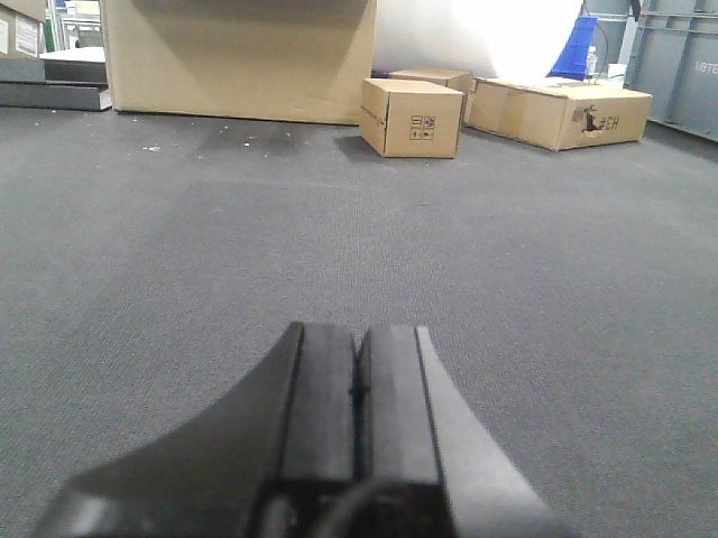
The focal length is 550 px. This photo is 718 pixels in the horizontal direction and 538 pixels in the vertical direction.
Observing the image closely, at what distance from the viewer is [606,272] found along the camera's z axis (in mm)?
490

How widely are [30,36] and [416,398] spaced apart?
1.210 metres

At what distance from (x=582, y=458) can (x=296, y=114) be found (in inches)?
30.80

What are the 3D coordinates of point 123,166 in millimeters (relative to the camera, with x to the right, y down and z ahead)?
(-269, -95, 679)

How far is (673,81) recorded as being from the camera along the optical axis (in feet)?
3.612

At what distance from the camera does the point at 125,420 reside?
0.932ft

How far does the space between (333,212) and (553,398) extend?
0.316m

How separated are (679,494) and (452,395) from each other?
238 mm

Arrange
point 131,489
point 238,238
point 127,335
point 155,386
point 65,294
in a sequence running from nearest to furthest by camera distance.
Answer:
point 131,489, point 155,386, point 127,335, point 65,294, point 238,238

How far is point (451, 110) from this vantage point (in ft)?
2.571

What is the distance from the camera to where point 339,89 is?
37.59 inches

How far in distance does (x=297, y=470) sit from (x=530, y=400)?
0.917 ft

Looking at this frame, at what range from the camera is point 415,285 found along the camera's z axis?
1.454 ft

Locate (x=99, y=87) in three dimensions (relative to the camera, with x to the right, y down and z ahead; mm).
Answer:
(-414, -263, 942)

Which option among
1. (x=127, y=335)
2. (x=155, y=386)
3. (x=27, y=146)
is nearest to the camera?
(x=155, y=386)

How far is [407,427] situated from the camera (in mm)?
84

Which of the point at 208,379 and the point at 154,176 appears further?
the point at 154,176

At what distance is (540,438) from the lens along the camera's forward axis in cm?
29.3

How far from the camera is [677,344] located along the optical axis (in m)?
0.388

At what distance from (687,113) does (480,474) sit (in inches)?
47.74

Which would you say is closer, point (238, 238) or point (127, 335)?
point (127, 335)

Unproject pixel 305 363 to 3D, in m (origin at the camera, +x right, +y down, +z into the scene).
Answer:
(-0.007, 0.022, 0.101)

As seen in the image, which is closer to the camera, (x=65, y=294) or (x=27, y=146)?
(x=65, y=294)
